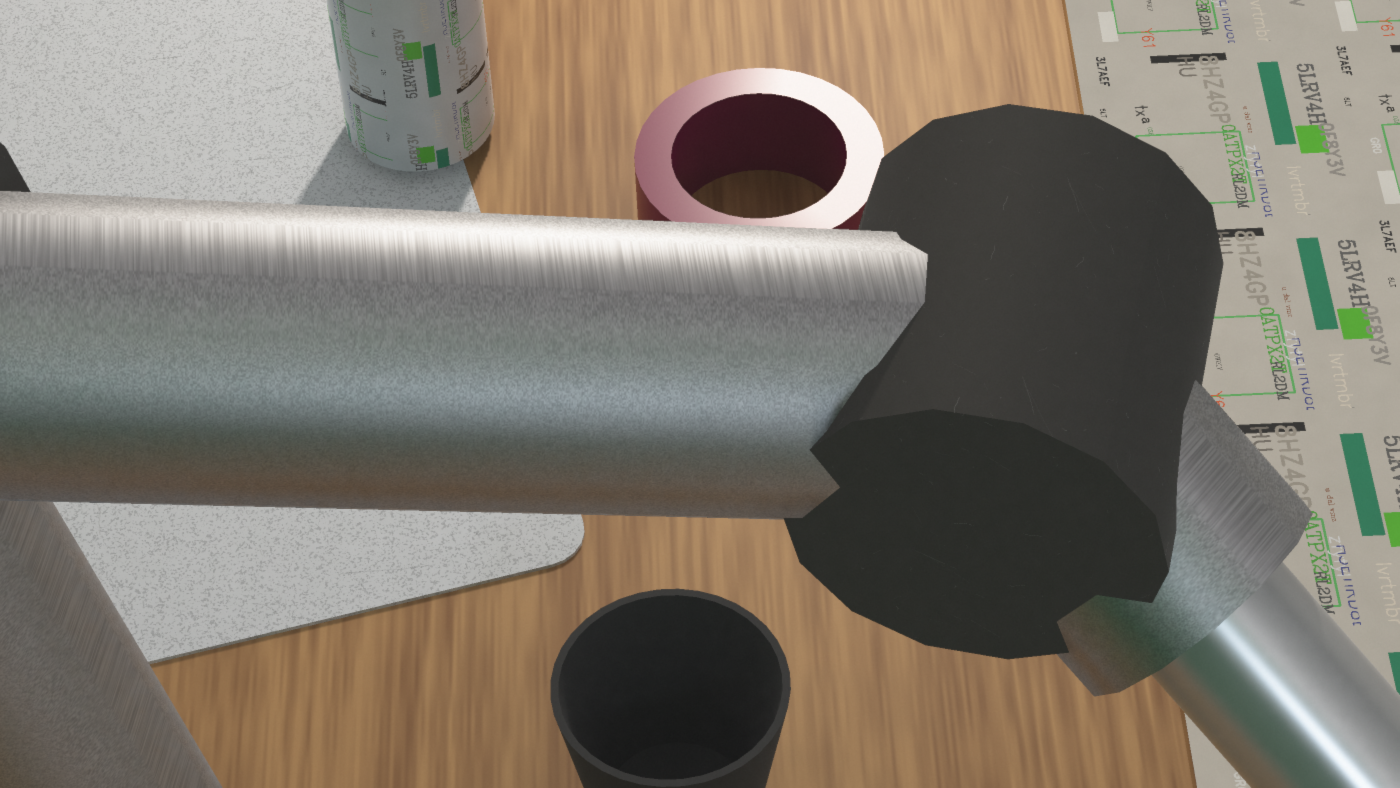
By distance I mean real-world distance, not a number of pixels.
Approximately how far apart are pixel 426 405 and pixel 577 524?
59.7 cm

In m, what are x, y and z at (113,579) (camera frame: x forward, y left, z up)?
(1.266, 0.237, -0.075)

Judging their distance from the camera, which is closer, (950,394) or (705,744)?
(950,394)

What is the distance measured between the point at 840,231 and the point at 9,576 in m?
0.208

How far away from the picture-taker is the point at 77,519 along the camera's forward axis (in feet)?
4.222

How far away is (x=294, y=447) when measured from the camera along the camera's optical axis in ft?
2.239

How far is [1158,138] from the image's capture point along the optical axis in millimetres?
2462

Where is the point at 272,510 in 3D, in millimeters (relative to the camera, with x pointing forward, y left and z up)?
(1287, 176, -48)

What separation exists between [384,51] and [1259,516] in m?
0.700

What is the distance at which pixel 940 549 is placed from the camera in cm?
72.3

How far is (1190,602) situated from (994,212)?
100mm

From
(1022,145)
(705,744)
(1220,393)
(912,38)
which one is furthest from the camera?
(1220,393)

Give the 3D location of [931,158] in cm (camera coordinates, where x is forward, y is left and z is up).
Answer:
(74.6, -5.5, 5.6)

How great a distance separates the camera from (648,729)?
1.198 metres

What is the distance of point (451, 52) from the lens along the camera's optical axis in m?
1.358

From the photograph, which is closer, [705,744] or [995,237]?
[995,237]

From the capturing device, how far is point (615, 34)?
1.469 meters

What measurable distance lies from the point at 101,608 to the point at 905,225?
0.215m

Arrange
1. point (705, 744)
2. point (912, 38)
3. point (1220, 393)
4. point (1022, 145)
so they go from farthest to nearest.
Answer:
point (1220, 393) > point (912, 38) > point (705, 744) > point (1022, 145)

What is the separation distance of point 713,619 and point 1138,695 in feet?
0.590

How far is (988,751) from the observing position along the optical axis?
47.39 inches

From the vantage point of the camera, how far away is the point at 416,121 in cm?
137.9
